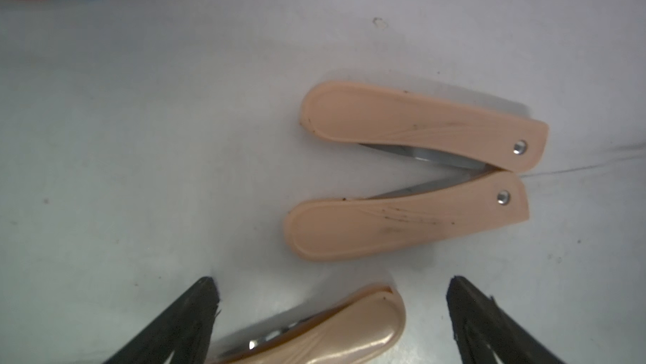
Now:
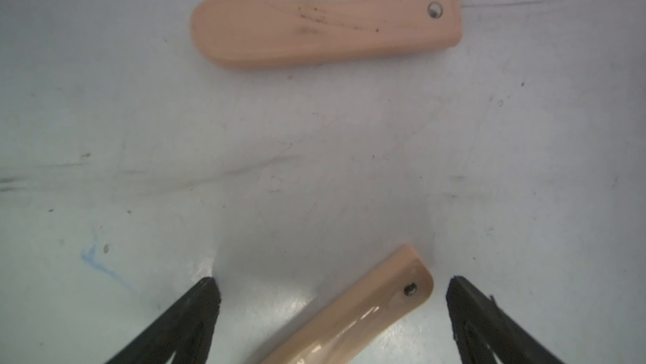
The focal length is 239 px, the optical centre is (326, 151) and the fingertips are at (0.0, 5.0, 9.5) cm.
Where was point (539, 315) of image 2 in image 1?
out of view
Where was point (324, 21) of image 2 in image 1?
[405, 220]
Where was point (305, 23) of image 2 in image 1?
[389, 224]
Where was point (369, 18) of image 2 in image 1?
[445, 212]
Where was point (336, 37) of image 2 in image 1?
[416, 232]
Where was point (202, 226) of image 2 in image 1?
out of view
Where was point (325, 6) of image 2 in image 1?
[405, 206]
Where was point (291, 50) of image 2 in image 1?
[376, 246]
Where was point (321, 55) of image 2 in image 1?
[402, 246]
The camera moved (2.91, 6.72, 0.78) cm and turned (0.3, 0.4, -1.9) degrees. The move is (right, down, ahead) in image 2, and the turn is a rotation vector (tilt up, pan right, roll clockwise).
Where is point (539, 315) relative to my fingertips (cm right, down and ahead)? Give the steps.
Same point in image 1: out of view, so can't triangulate
Depth by eye: about 10.9 cm
Right of the camera: about 9.7 cm
Down from the camera: about 7.0 cm
Offset = (right, down, depth) - fingertips = (9.7, 7.0, 10.9) - (0.0, 5.0, 9.5) = (9.7, 2.0, 1.4) cm
Is that point where the fingertips would close? no
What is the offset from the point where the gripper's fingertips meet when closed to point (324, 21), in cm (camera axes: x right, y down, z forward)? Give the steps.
Same point in image 1: (405, 220)
Lens distortion: small
Without the rotation = (405, 220) rotated by (-0.3, -0.4, 1.9) degrees = (401, 224)
Shift in y = 224 - 21 = 203 px
Pixels from centre = 224 - 151 = 73 px
Depth = (focal length * move down - pixels from centre * move ahead) / shift = (239 * 6.72 - 73 * 0.78) / 203 = (1606.08 - 56.94) / 203 = 1549.14 / 203 = 7.6 cm
Right of the camera: about -0.1 cm
Down from the camera: about -3.9 cm
Offset = (right, down, depth) - fingertips = (-0.1, -3.9, 7.6) - (0.0, 5.0, 9.5) = (-0.1, -8.9, -1.9) cm
Is that point where the fingertips would close? no
